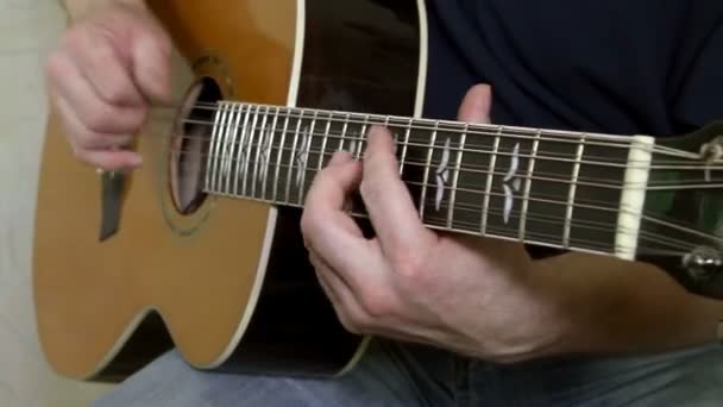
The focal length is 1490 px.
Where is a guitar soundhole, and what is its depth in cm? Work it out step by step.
Position in the image: (192, 145)
Edges: (181, 213), (203, 77)
Apparent size = √((203 − 181)² + (213 − 77)²) = 138 px
True size ≈ 10.0 cm
Distance = focal length × true size / apparent size = 1490 × 10.0 / 138 = 108.0 cm
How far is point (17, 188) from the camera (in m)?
1.40
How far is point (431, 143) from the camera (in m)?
0.84
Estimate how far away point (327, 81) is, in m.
0.98
